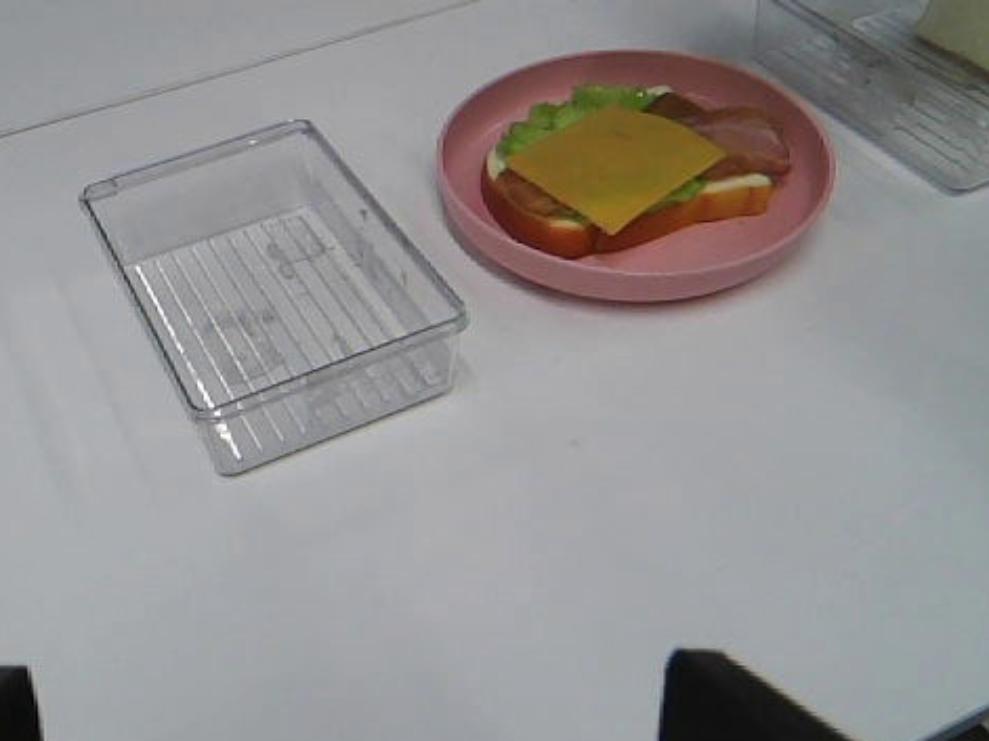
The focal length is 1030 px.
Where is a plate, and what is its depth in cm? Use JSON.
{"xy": [698, 261], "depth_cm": 54.3}
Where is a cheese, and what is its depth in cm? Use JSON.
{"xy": [614, 162], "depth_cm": 55.7}
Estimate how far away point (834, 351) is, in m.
0.500
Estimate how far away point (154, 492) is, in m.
0.471
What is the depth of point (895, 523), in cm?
43.2
